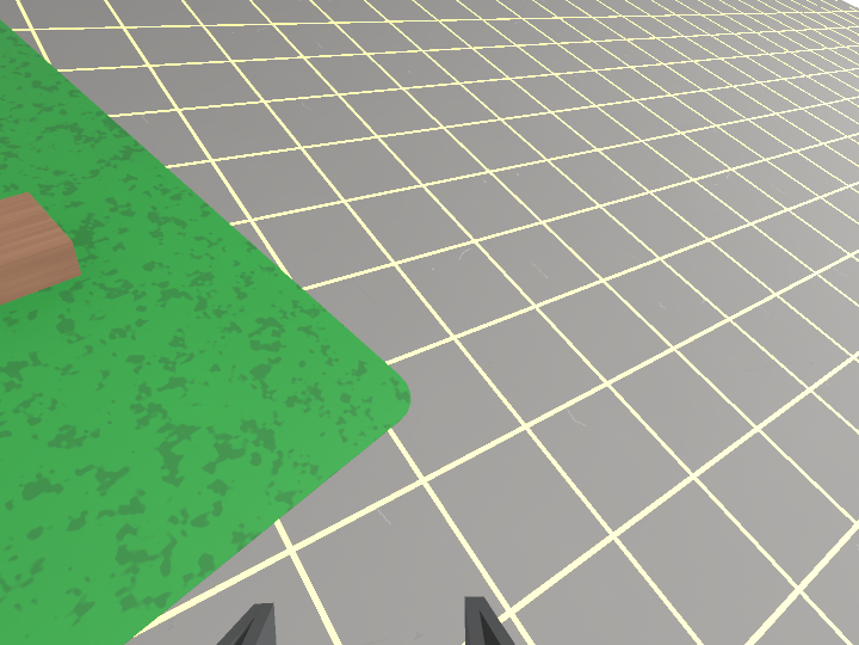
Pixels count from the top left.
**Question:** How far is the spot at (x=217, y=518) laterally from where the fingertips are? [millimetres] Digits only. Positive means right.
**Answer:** -64

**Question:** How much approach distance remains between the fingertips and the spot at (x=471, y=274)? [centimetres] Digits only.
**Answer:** 24.0

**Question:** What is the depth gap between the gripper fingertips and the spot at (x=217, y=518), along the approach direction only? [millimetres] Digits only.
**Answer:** 109

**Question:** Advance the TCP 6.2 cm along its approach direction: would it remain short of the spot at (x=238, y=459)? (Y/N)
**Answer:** Y

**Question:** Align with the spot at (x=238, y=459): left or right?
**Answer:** left

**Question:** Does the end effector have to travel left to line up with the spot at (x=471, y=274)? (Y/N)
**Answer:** N

